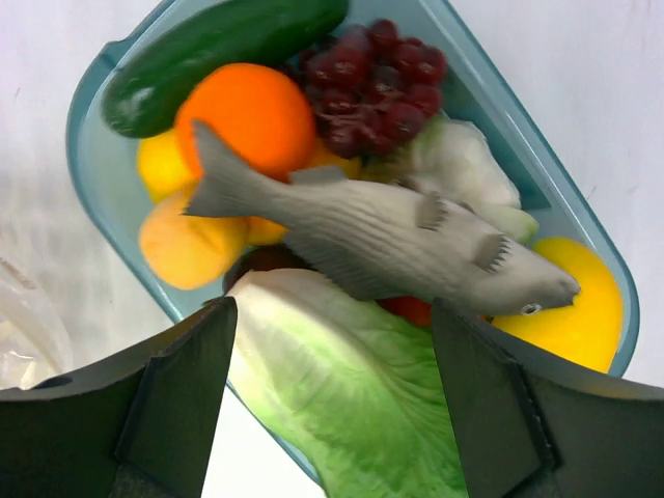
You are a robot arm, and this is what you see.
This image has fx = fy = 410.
Placing cropped thumbnails of the grey toy fish and the yellow lemon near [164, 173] side by side in their original left-to-right order, which would be at the left end, the grey toy fish or the yellow lemon?
A) the yellow lemon B) the grey toy fish
-> A
If you widened the canvas to add room next to the cucumber on the side away from the grey toy fish, which edge would you extend, left or right?
A) right B) left
-> B
To centre the yellow lemon in the photo, should the camera be panned right or left?
A) right B) left
-> B
To open up the sideways distance to the cucumber, should the arm shift left or right as seen by the wrist camera?
A) left B) right
-> B
